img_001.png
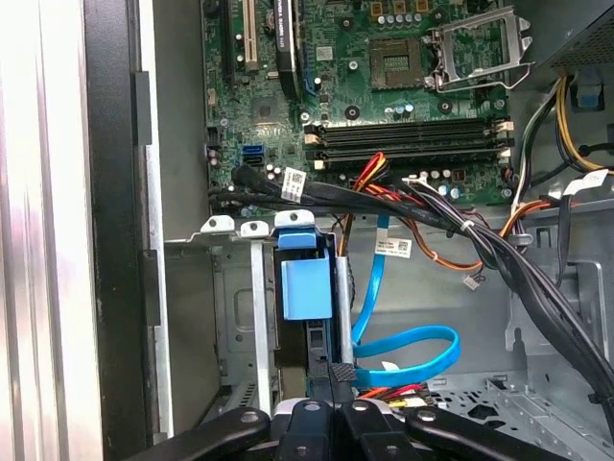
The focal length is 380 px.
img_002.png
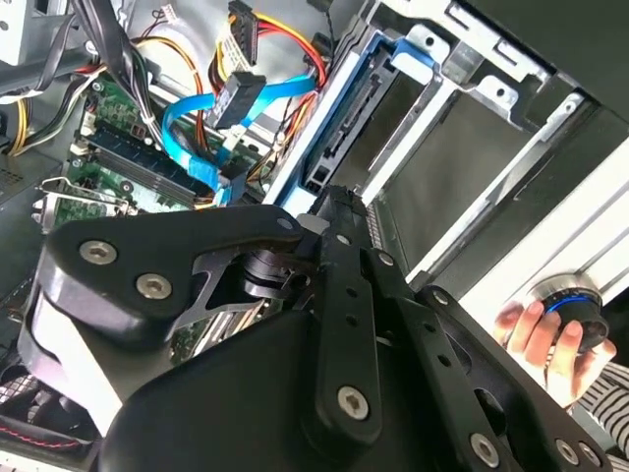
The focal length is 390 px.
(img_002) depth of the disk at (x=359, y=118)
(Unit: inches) 6.6 in
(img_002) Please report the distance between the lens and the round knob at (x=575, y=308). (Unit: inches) 14.8 in
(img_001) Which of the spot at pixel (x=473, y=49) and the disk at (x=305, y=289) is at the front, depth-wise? the disk at (x=305, y=289)
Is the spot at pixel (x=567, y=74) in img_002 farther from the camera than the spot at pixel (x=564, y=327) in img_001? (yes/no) no
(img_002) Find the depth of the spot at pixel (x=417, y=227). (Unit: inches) 10.3 in
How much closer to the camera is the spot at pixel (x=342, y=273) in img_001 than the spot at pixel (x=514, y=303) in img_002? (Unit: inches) 9.5 in
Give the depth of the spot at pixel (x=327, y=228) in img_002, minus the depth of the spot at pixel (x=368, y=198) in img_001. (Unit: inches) -4.3 in
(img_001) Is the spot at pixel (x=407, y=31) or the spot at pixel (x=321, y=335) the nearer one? the spot at pixel (x=321, y=335)
